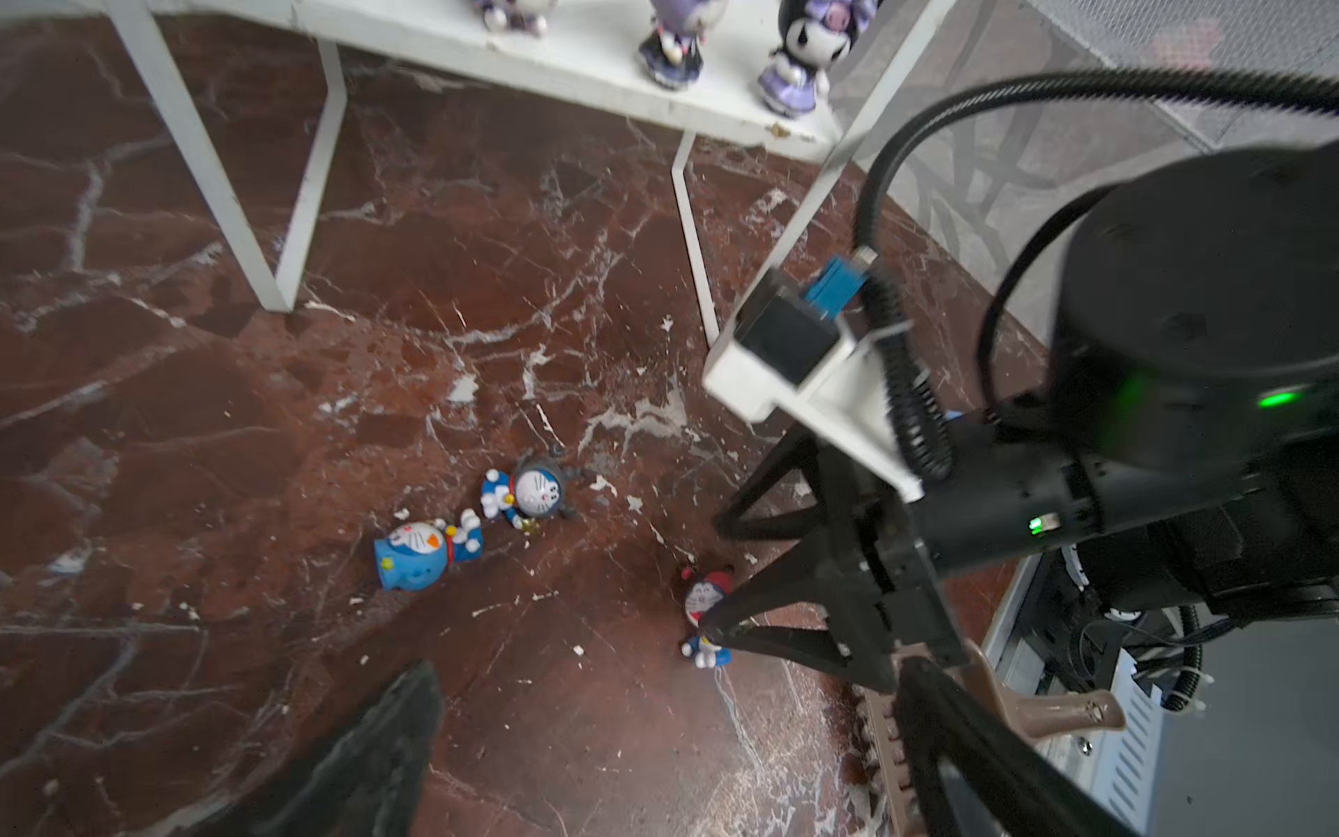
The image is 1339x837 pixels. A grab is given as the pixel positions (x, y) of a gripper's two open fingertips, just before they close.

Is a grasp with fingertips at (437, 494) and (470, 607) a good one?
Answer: Yes

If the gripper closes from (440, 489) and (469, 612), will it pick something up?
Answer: Yes

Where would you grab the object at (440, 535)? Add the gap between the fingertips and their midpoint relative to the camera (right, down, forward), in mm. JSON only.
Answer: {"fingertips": [[424, 510], [448, 606]], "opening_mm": 48, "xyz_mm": [-117, 66, 236]}

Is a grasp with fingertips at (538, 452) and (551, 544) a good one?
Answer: Yes

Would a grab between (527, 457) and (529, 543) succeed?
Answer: Yes

